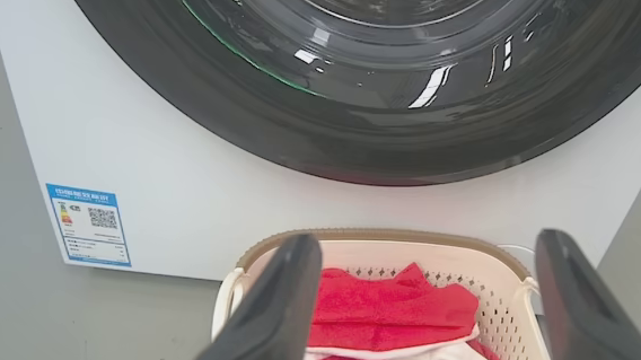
point column 70, row 53 depth from viewpoint	19.6in.
point column 26, row 326 depth value	24.9in.
closer one (point column 227, row 237, point column 303, row 93)	Point column 303, row 93.
depth of point column 502, row 113	16.8in.
